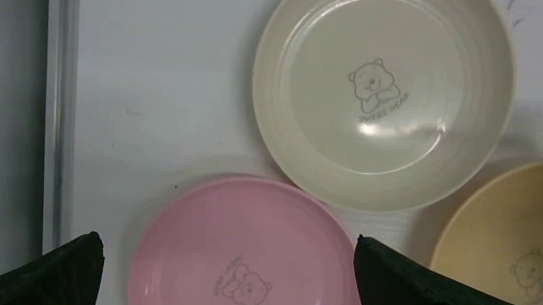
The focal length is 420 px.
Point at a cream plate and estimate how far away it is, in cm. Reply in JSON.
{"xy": [385, 73], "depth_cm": 33.7}
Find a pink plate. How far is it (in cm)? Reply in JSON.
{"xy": [244, 304], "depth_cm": 36.8}
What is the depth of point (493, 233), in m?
0.348
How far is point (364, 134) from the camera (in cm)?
34.4
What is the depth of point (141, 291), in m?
0.367
